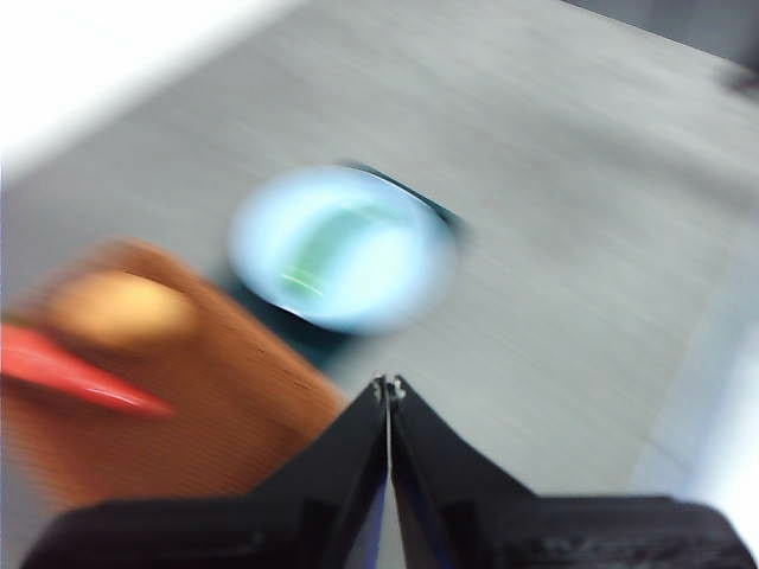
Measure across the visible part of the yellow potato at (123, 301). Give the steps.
Real span ≈ 6.6 cm
Opposite edges: (123, 273), (123, 347)
Apparent span = 347 - 273 = 74 px
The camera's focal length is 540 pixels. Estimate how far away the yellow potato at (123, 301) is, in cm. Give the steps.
Depth = focal length * real span / apparent span = 540 * 6.6 / 74 = 48.2 cm
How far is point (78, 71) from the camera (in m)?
0.69
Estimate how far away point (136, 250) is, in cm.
50.8
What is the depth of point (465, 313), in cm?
54.2
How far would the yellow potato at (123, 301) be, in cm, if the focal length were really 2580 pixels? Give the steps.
Depth = focal length * real span / apparent span = 2580 * 6.6 / 74 = 230.1 cm
